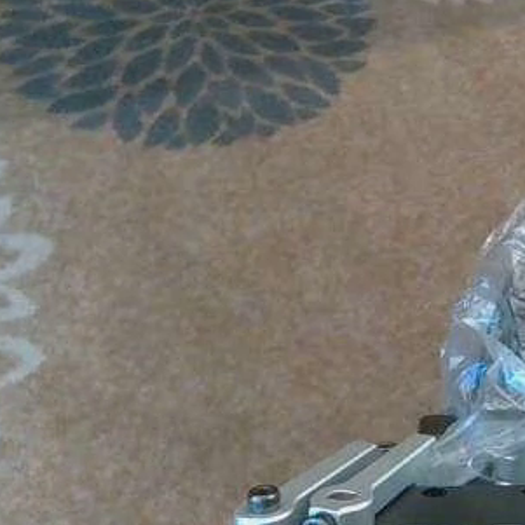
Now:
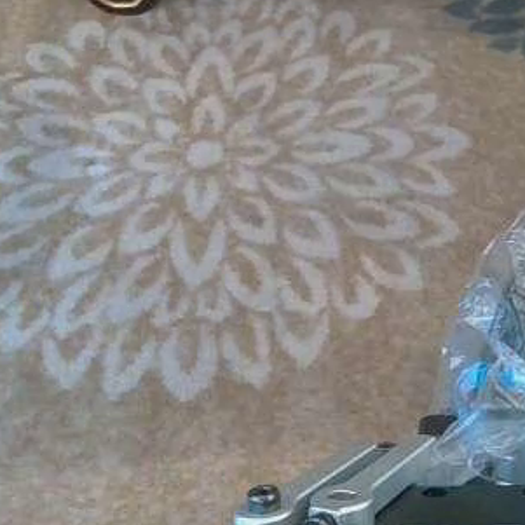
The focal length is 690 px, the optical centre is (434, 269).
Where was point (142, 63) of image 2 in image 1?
out of view
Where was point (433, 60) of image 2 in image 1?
[5, 156]
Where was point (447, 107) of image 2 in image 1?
[24, 210]
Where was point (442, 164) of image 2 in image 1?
[19, 281]
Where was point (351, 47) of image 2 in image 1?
out of view
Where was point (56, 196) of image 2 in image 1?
out of view
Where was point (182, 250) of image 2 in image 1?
out of view
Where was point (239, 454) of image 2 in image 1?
out of view
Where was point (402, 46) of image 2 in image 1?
out of view
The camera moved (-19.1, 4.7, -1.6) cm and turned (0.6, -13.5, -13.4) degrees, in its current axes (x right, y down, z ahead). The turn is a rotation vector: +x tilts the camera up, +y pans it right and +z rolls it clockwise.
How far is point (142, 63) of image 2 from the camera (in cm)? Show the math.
Same point in image 1: out of view, so can't triangulate
Depth ≈ 64.5 cm
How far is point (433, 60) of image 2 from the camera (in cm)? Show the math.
Same point in image 1: (5, 156)
Lens distortion: small
Without the rotation = (5, 156) rotated by (-0.6, 13.5, 13.4) degrees = (236, 106)
Shift in x = 236 − 433 = -197 px
Pixels from centre = 236 − 434 = -198 px
Depth = (focal length × move right − pixels from centre × move ahead) ÷ shift = (690 × (-19.1) − (-198) × (-1.6)) ÷ (-197) = (-13179 − 316.8) ÷ (-197) = -13495.8 ÷ (-197) = 68.5 cm
